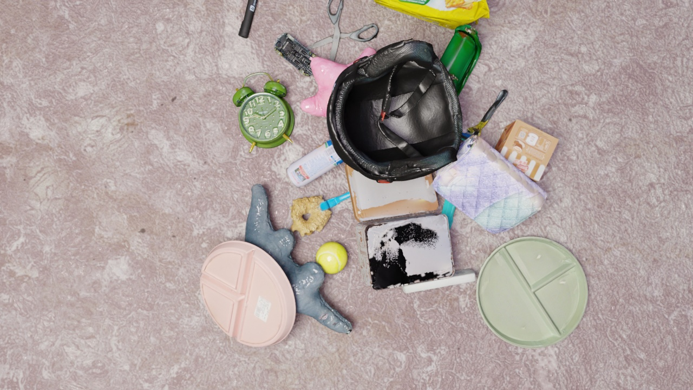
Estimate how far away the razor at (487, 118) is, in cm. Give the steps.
Edge pixels: (507, 90), (462, 140)
Physical span across the line of sight ~ 14.0 cm
Span in pixels = sqrt((507 - 462)**2 + (140 - 90)**2) = 67 px
Focal length ~ 500 px
Depth = focal length * physical span / span in pixels = 500 * 14.0 / 67 = 104.5 cm
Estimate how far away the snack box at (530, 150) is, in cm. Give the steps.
Edge pixels: (500, 135), (549, 160)
Physical span across the line of sight ~ 11.1 cm
Span in pixels = sqrt((549 - 500)**2 + (160 - 135)**2) = 55 px
Depth = focal length * physical span / span in pixels = 500 * 11.1 / 55 = 100.9 cm
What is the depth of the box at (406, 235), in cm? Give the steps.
Edge pixels: (355, 169), (374, 289)
Physical span across the line of sight ~ 24.1 cm
Span in pixels = sqrt((374 - 355)**2 + (289 - 169)**2) = 121 px
Depth = focal length * physical span / span in pixels = 500 * 24.1 / 121 = 99.6 cm
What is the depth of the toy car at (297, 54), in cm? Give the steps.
Edge pixels: (275, 44), (312, 74)
Physical span across the line of sight ~ 10.0 cm
Span in pixels = sqrt((312 - 275)**2 + (74 - 44)**2) = 48 px
Depth = focal length * physical span / span in pixels = 500 * 10.0 / 48 = 104.2 cm
